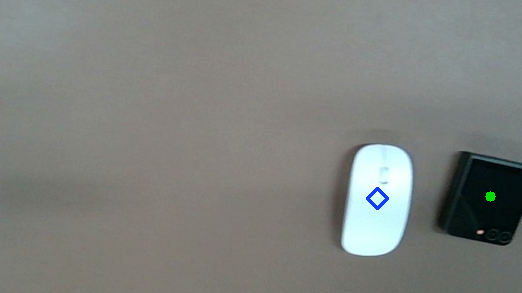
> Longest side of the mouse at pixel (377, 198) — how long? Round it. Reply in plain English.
About 0.11 meters.
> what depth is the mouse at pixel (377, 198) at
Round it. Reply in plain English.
About 0.40 meters.
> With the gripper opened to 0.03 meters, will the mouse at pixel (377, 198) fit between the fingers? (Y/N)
N
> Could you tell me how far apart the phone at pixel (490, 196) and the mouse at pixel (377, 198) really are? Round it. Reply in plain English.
I'd say 0.12 meters.
